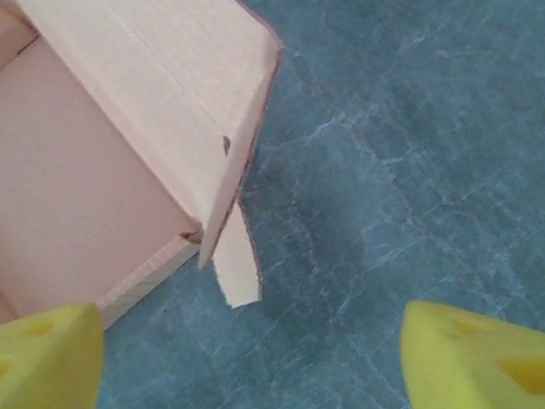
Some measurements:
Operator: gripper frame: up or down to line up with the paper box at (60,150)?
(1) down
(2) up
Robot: (1) down
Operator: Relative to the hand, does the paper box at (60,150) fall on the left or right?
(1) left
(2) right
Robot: (1) left
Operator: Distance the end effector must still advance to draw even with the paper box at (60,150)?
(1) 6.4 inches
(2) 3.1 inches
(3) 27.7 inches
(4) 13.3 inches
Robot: (1) 6.4 inches
